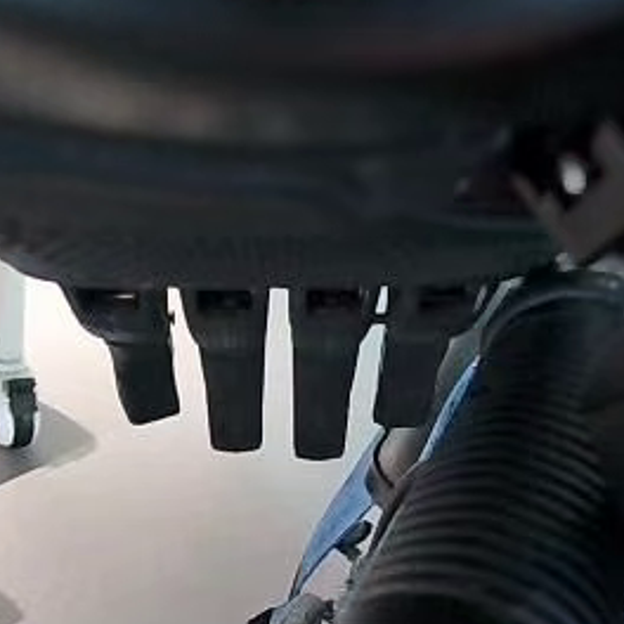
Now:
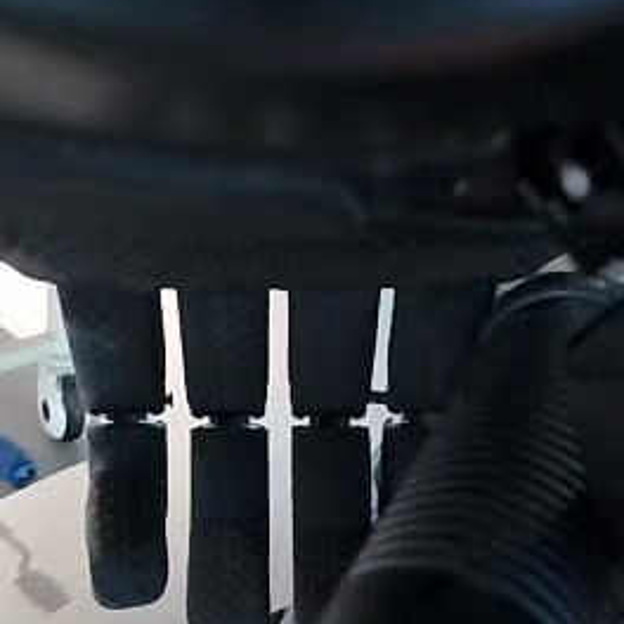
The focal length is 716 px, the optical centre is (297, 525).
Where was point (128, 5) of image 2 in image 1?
on the gripper
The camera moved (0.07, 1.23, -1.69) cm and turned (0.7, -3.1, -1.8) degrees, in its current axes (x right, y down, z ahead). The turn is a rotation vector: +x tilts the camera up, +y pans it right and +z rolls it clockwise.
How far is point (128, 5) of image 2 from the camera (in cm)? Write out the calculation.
Match in image 1: it moves with the camera, so can't triangulate
Depth by eye ≈ 4.7 cm
